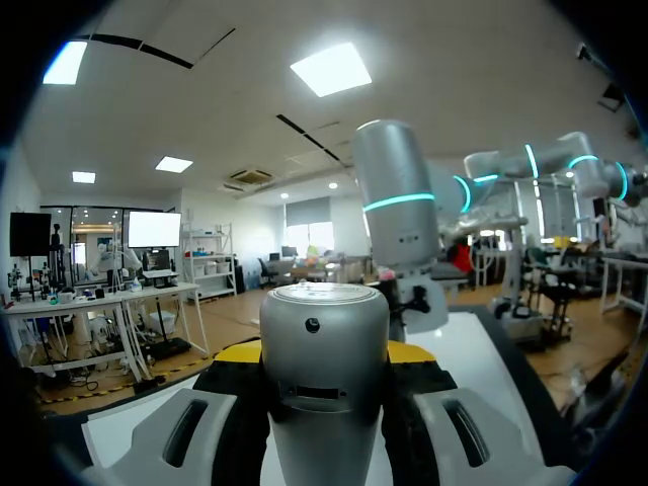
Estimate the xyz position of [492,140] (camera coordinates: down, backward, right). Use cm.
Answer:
(-180.4, -239.1, 267.3)

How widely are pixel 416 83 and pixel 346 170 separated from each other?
256.7 cm

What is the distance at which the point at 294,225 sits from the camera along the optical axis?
6024 millimetres

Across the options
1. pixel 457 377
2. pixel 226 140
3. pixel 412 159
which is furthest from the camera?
pixel 226 140

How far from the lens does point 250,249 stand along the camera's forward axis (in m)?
5.694

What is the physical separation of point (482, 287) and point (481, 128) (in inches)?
125.32

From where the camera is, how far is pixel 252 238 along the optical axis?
18.874 ft

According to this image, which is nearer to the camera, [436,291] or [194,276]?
[436,291]

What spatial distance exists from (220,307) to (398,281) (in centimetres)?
417.6

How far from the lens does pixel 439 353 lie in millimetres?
397

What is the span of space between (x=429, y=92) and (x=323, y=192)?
3960 millimetres

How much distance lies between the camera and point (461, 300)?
3.069 m

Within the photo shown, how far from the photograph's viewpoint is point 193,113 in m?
1.723

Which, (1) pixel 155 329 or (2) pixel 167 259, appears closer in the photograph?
(2) pixel 167 259

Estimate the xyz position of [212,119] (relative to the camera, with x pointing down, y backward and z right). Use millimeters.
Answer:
(-1581, -1960, -1414)

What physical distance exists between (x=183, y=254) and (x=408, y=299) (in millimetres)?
5001

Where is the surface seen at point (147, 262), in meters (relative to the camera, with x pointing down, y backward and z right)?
(0.123, -1.577, -1.820)

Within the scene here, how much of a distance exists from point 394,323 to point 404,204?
0.492ft

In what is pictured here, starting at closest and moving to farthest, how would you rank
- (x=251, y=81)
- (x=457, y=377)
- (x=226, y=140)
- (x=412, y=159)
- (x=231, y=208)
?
(x=412, y=159)
(x=457, y=377)
(x=251, y=81)
(x=226, y=140)
(x=231, y=208)

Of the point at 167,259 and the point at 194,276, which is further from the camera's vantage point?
the point at 194,276

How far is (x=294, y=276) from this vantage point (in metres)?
2.384

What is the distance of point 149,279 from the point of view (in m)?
1.573

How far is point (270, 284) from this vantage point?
5.997 m
